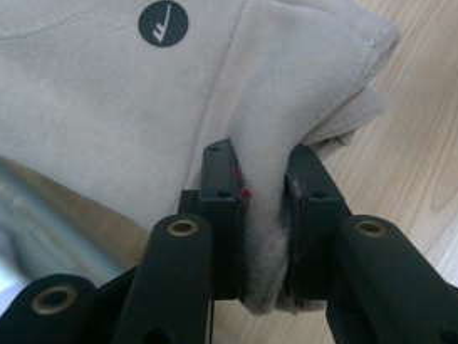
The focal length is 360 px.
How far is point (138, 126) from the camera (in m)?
0.118
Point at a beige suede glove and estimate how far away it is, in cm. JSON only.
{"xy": [94, 62], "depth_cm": 12.8}
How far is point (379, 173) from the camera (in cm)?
21.3
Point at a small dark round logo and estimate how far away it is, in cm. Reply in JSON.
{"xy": [163, 22], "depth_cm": 12.9}
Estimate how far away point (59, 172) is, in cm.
12.2
